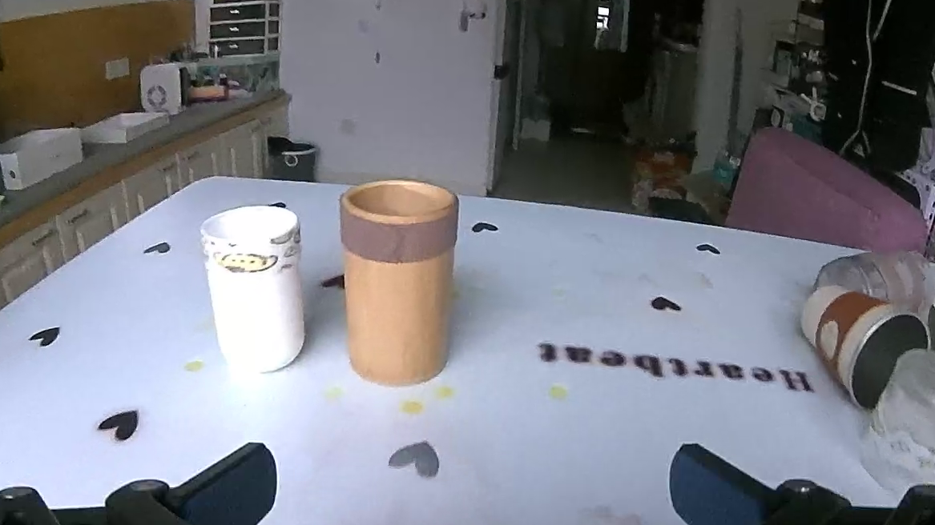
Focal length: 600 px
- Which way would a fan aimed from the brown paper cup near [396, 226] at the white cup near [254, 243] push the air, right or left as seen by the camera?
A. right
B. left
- B
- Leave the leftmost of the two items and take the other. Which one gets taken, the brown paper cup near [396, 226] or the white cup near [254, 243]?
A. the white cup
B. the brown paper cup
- B
